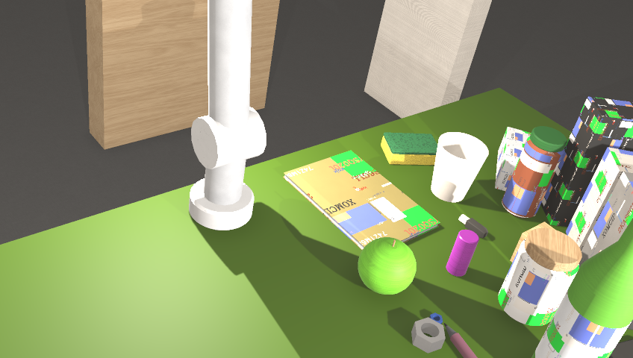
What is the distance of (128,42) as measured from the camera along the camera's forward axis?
245.5 centimetres

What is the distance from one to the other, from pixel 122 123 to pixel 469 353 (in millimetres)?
2011

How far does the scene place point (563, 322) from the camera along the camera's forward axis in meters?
0.824

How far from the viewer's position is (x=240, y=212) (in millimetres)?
1027

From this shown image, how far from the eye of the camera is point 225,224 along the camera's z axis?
3.367 feet

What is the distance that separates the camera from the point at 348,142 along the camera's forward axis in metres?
1.286

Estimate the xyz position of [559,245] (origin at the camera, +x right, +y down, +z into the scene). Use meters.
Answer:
(0.326, 0.089, 0.944)

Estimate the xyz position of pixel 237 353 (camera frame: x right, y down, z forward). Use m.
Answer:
(-0.097, 0.215, 0.862)

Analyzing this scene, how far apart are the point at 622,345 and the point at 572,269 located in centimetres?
14.8

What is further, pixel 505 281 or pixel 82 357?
pixel 505 281

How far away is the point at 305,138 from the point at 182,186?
622 millimetres

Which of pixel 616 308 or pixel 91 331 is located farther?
pixel 91 331

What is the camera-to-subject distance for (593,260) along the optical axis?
79.2 cm

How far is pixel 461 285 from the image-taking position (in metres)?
1.029

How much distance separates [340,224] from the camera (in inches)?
42.47

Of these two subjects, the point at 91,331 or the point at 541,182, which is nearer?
the point at 91,331

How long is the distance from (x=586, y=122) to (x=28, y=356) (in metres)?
0.860
